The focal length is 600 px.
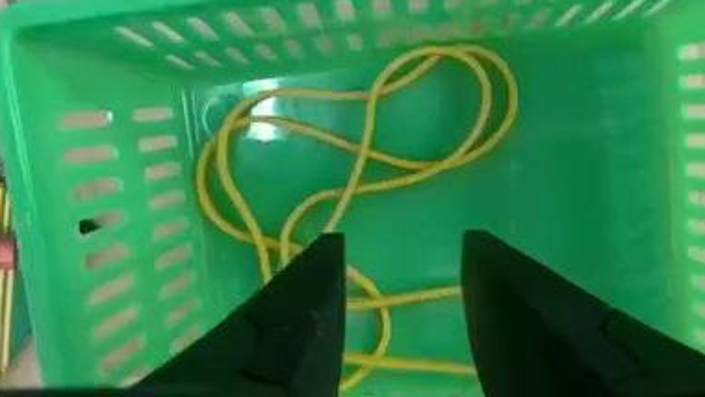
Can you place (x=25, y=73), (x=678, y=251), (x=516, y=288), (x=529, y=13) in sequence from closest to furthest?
(x=516, y=288)
(x=25, y=73)
(x=529, y=13)
(x=678, y=251)

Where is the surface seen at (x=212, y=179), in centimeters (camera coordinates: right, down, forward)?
(-3.7, -0.5, 16.0)

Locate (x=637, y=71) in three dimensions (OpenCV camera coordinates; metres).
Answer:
(0.071, -0.032, 0.149)

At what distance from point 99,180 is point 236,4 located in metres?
0.049

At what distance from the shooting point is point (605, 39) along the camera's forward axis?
0.486 ft

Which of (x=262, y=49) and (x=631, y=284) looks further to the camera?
(x=631, y=284)

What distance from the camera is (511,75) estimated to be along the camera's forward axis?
5.88 inches

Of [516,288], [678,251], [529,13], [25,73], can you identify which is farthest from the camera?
[678,251]

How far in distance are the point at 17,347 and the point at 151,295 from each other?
54 millimetres

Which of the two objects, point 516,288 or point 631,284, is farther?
point 631,284

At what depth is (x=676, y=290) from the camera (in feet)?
0.509

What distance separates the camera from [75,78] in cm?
11.8

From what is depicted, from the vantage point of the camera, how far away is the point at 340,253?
9.6 cm

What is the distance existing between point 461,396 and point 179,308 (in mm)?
78

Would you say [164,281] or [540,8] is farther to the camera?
[164,281]

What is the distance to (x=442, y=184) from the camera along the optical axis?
157 mm

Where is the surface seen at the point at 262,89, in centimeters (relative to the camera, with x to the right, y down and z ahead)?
(-2.3, -2.8, 15.6)

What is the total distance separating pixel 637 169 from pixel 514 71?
40mm

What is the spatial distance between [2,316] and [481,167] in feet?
0.434

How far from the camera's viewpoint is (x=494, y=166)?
0.156 metres

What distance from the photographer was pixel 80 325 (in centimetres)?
11.8

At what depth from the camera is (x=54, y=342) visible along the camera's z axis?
0.112m

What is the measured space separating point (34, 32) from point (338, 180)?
7.9 centimetres
